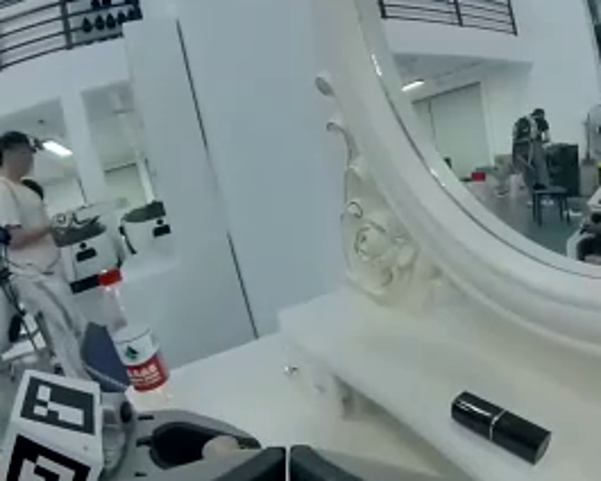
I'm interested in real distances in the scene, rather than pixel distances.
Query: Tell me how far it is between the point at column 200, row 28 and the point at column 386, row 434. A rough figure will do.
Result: 130 cm
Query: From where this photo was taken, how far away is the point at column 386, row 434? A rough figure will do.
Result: 34 cm
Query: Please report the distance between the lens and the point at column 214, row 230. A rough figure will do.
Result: 161 cm
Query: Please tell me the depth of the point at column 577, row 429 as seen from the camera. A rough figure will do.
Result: 19 cm
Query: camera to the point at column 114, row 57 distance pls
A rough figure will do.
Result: 299 cm
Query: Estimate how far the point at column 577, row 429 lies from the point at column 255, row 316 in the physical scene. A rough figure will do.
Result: 154 cm
